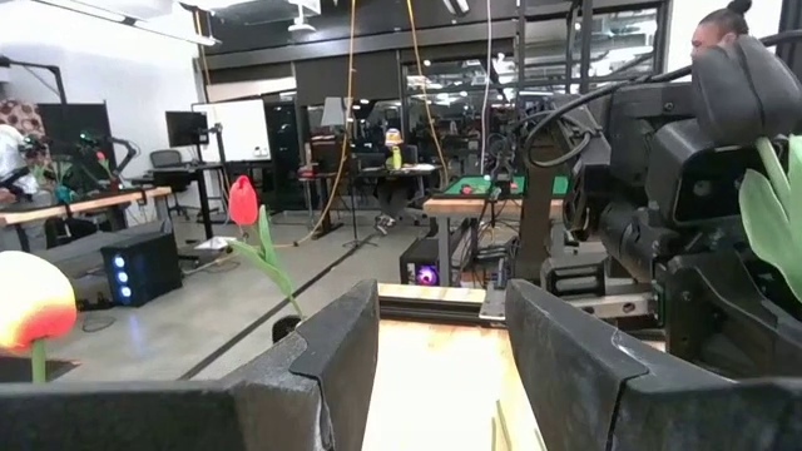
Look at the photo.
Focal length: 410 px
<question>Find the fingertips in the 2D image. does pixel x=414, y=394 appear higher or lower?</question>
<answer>lower</answer>
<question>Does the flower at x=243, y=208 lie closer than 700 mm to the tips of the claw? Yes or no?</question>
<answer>yes</answer>
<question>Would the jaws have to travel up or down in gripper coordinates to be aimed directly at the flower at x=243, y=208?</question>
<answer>down</answer>
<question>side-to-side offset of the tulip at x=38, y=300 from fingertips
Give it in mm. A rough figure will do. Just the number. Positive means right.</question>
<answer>-178</answer>
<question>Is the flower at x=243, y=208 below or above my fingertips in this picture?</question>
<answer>above</answer>
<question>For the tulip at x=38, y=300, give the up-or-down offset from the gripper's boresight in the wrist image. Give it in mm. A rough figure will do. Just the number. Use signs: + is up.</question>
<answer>-37</answer>
